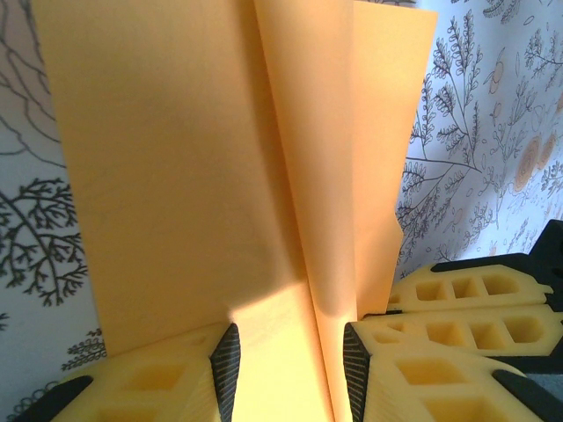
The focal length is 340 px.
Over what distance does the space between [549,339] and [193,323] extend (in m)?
0.10

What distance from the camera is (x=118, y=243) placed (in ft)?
0.21

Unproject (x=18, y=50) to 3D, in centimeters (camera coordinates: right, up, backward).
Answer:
(-3.7, 2.2, -4.7)

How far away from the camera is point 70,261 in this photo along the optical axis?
0.06 m

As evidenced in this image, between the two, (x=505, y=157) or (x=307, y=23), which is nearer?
(x=307, y=23)

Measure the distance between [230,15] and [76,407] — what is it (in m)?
0.07

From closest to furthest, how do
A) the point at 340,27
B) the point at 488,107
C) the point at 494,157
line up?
the point at 340,27
the point at 488,107
the point at 494,157

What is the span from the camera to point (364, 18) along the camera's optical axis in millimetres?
85

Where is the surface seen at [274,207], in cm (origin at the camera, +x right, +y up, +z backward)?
(-0.2, 0.1, -8.8)

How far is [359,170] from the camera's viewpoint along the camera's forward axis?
0.338 feet

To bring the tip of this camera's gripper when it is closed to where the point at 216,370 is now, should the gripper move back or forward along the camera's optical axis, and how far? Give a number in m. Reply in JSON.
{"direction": "back", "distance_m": 0.017}

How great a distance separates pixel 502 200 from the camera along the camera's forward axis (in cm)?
21.9

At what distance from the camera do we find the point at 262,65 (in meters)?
0.07

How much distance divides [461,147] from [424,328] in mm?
83

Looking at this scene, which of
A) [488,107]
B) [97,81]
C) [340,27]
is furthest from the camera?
[488,107]

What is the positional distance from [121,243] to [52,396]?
0.03 metres

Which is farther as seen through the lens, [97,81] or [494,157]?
[494,157]

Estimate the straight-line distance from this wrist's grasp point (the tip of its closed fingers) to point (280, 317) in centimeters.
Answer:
1.0

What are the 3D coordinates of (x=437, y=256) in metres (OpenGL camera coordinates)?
(0.079, -0.023, -0.175)

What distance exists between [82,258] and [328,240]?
0.06 metres

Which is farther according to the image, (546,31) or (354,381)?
(546,31)

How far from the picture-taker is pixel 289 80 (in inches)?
2.84

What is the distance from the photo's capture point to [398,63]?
9.8cm

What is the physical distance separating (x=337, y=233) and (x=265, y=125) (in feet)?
0.11

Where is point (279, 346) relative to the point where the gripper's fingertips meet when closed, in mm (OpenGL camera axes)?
(-3, -8, -14)

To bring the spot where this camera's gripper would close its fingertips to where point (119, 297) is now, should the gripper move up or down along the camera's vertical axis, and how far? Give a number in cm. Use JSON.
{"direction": "up", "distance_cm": 1.7}

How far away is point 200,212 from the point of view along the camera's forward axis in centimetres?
7.5
